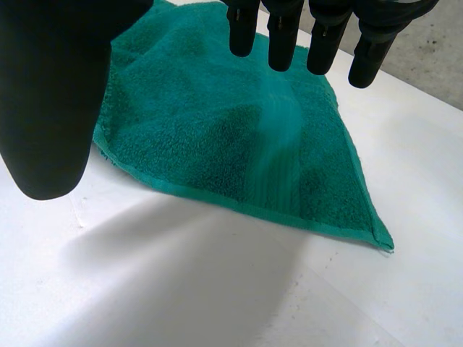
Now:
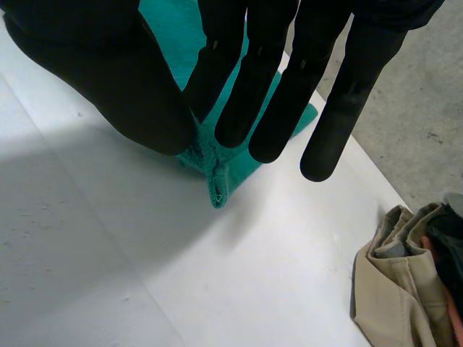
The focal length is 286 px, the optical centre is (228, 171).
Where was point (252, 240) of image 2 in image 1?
[437, 264]
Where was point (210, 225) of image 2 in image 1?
[397, 261]
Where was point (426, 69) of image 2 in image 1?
out of view
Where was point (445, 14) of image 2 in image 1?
out of view
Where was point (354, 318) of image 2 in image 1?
out of view
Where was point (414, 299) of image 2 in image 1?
out of view
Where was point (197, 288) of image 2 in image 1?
[419, 321]
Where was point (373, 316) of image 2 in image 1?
out of view
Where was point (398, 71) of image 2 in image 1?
out of view
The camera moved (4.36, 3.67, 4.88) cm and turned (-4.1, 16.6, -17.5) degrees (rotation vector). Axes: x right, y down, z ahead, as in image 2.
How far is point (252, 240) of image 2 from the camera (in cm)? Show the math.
In image 1: (437, 264)
Lens distortion: small
Without the rotation = (437, 264) rotated by (4.1, -16.6, 17.5) degrees = (300, 269)
Disparity in x = 300 − 252 = 48 px
Pixels from centre = 300 − 228 = 72 px
Depth = (focal length × move right − pixels from centre × move ahead) / disparity = (286 × 4.36 − 72 × 4.88) / 48 = (1246.96 − 351.36) / 48 = 895.6 / 48 = 18.7 cm
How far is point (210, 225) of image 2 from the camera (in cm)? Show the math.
In image 1: (397, 261)
Lens distortion: small
Without the rotation = (397, 261) rotated by (4.1, -16.6, 17.5) degrees = (271, 260)
Disparity in x = 271 − 210 = 61 px
Pixels from centre = 271 − 228 = 43 px
Depth = (focal length × move right − pixels from centre × move ahead) / disparity = (286 × 4.36 − 43 × 4.88) / 61 = (1246.96 − 209.84) / 61 = 1037.12 / 61 = 17.0 cm
